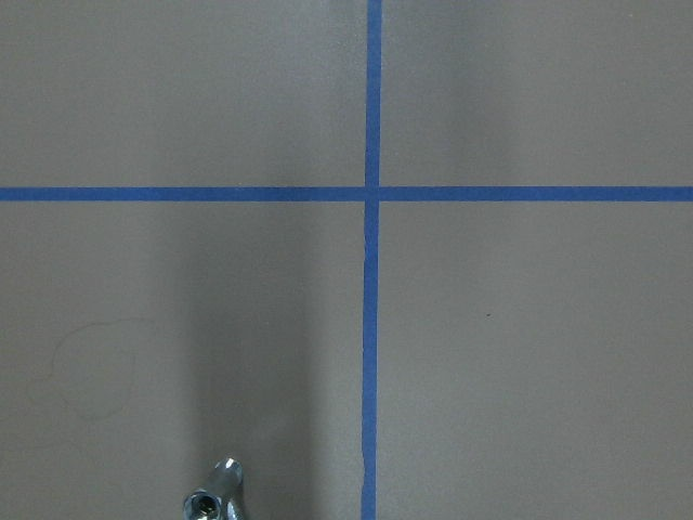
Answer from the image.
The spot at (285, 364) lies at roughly thirty-five centimetres from the camera.
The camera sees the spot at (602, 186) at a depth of thirty-four centimetres.
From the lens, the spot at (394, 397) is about thirty-five centimetres away.
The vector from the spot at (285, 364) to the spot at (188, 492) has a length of twelve centimetres.
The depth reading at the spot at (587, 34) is thirty-four centimetres.
